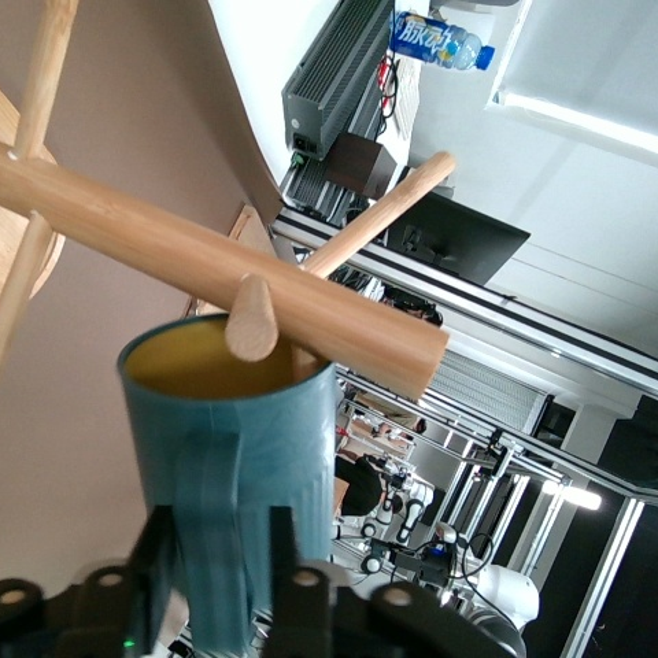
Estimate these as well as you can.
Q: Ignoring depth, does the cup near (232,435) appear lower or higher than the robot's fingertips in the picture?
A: higher
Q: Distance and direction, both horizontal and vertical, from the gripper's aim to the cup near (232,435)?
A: right 3 millimetres, then up 34 millimetres
